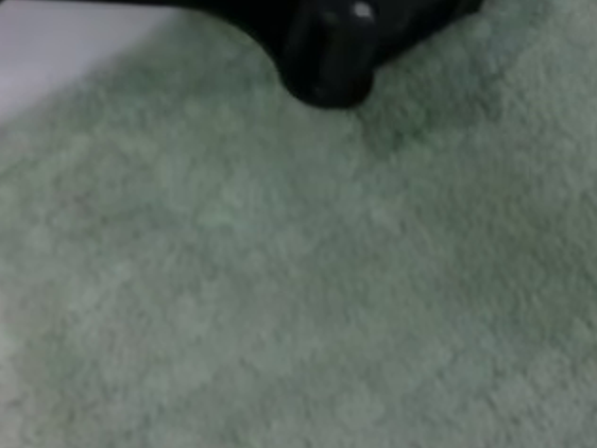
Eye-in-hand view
what depth is pixel <265, 386> at
[A] 13.0 centimeters [B] 23.0 centimeters
=> [B] 23.0 centimeters
Pixel <433, 135> is how far from the camera?
[A] 13.3 centimeters [B] 45.9 centimeters [C] 24.7 centimeters [D] 85.2 centimeters
=> [C] 24.7 centimeters
Estimate how far pixel <138, 214> lies from pixel <433, 135> in the physical scene.
[A] 6.6 centimeters [B] 4.4 centimeters [C] 2.9 centimeters
=> [A] 6.6 centimeters
